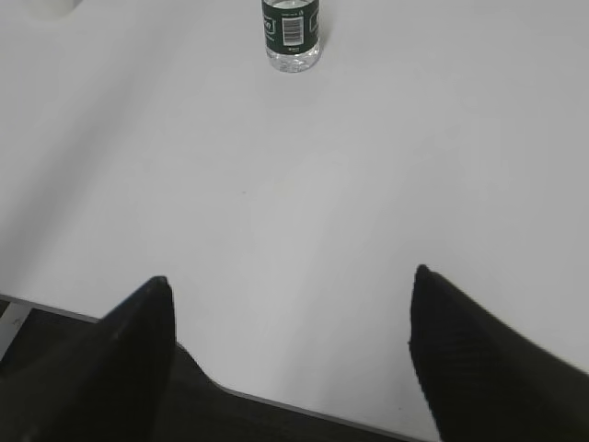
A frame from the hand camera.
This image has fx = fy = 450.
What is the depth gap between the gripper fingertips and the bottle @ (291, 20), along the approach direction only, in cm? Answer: 36.2 cm or so.
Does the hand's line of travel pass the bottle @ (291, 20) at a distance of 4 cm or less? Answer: no
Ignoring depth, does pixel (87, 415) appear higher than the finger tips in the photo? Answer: No.
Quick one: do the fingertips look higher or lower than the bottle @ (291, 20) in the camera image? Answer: In the camera image, the fingertips appear lower than the bottle @ (291, 20).
